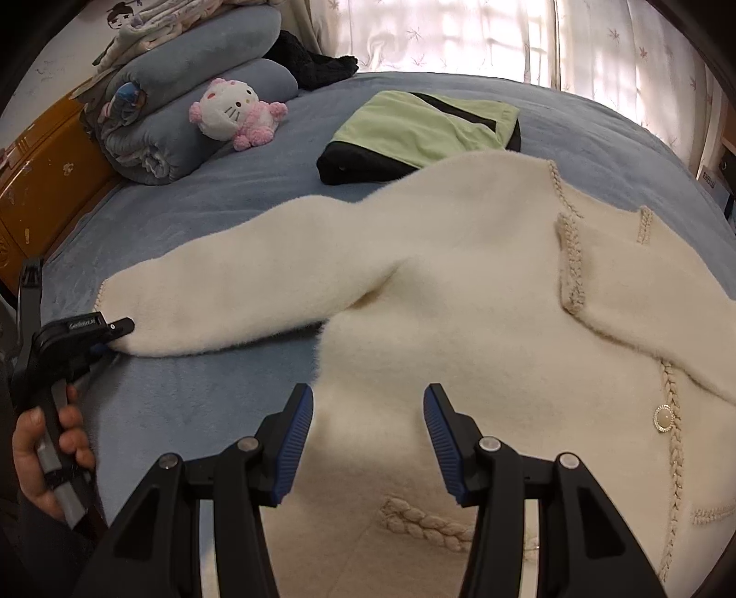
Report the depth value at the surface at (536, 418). Approximately 14.6 centimetres.
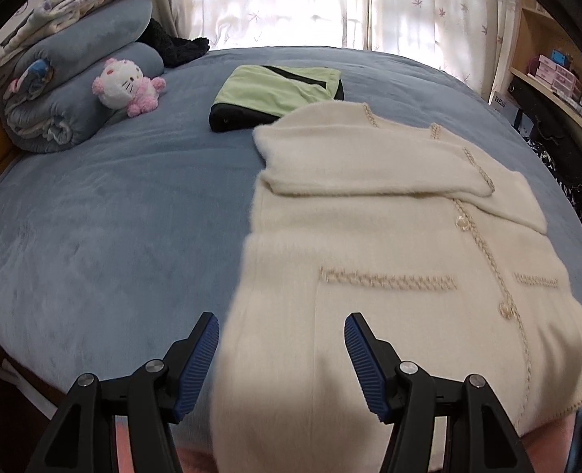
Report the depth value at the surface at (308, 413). Approximately 14.6 centimetres.
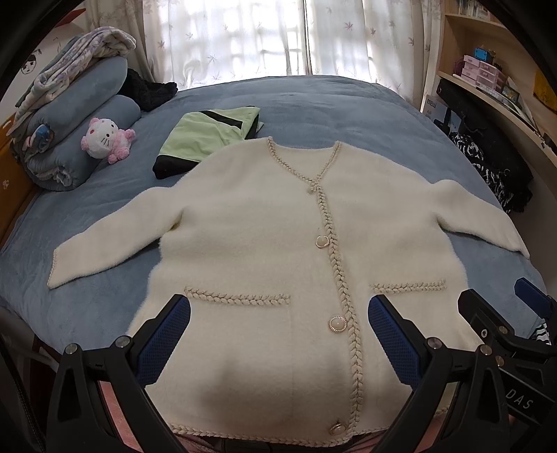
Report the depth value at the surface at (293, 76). Approximately 107.4 centimetres.
